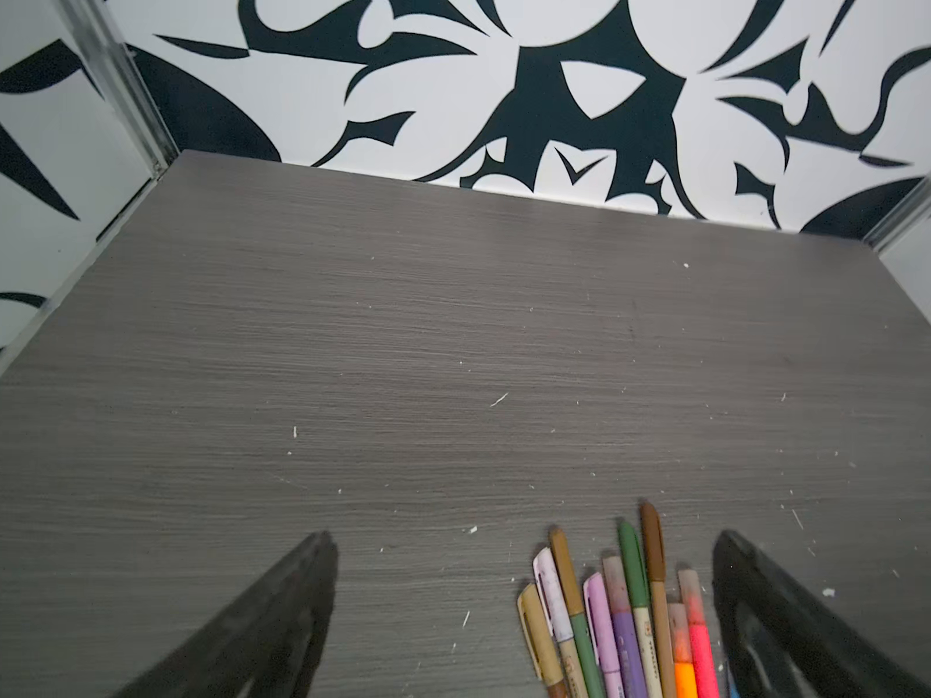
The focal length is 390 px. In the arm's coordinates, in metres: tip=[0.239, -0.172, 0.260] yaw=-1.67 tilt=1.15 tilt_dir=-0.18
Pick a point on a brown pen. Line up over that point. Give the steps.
Brown pen: at (650, 522)
Going straight down, the gripper lands at: (453, 632)
Gap right in the picture ≈ 0.166 m
Gap up in the picture ≈ 0.076 m
Picture right, in the arm's axes = (cos(yaw), sin(yaw)) = (cos(-1.67), sin(-1.67)) = (-0.099, -0.995)
Picture up, in the arm's axes = (-sin(yaw), cos(yaw)) = (0.995, -0.099)
Move = gap right × picture right + gap up × picture up = 0.166 × (-0.099, -0.995) + 0.076 × (0.995, -0.099) = (0.059, -0.173) m
Goal = tip + move = (0.239, -0.172) + (0.059, -0.173) = (0.298, -0.345) m
Distance to move = √(0.059² + (-0.173)²) = 0.183 m
Already lined up (within 0.02 m)? 0.183 ≥ 0.02, so no
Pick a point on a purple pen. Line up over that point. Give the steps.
Purple pen: at (611, 565)
Going straight down, the gripper lands at: (453, 632)
Gap right in the picture ≈ 0.125 m
Gap up in the picture ≈ 0.043 m
Picture right, in the arm's axes = (cos(yaw), sin(yaw)) = (cos(-1.67), sin(-1.67)) = (-0.099, -0.995)
Picture up, in the arm's axes = (-sin(yaw), cos(yaw)) = (0.995, -0.099)
Move = gap right × picture right + gap up × picture up = 0.125 × (-0.099, -0.995) + 0.043 × (0.995, -0.099) = (0.030, -0.129) m
Goal = tip + move = (0.239, -0.172) + (0.030, -0.129) = (0.269, -0.301) m
Distance to move = √(0.030² + (-0.129)²) = 0.132 m
Already lined up (within 0.02 m)? 0.132 ≥ 0.02, so no
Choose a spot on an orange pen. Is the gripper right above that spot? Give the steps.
Orange pen: at (677, 614)
Going straight down, the gripper lands at: (453, 632)
Gap right in the picture ≈ 0.175 m
Gap up in the picture ≈ 0.011 m
Picture right, in the arm's axes = (cos(yaw), sin(yaw)) = (cos(-1.67), sin(-1.67)) = (-0.099, -0.995)
Picture up, in the arm's axes = (-sin(yaw), cos(yaw)) = (0.995, -0.099)
Move = gap right × picture right + gap up × picture up = 0.175 × (-0.099, -0.995) + 0.011 × (0.995, -0.099) = (-0.006, -0.175) m
Goal = tip + move = (0.239, -0.172) + (-0.006, -0.175) = (0.233, -0.347) m
Distance to move = √((-0.006)² + (-0.175)²) = 0.175 m
Lined up (within 0.02 m)? 0.175 ≥ 0.02, so no
